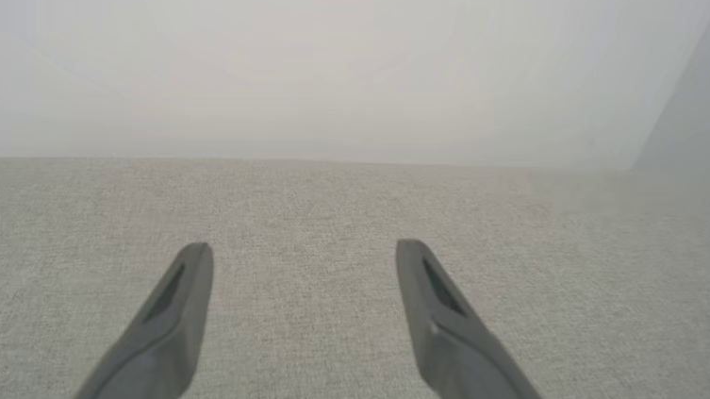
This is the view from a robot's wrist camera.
Say how far the surface at (238, 371) is from the surface at (214, 137). Answer in cm.
=> About 34.5 cm.
Q: distance between the surface at (105, 83) and the surface at (248, 334) (cm)?
=> My estimate is 35.6 cm.
The surface at (7, 181) is how far from the surface at (305, 2) (cm)?
=> Roughly 31.5 cm in a straight line.
From the camera, how far is the surface at (312, 86) (cm)?
=> It's about 50.4 cm away.
Answer this for the image: the surface at (305, 2) closer to the camera than the surface at (248, 334)? Answer yes or no.
=> No.
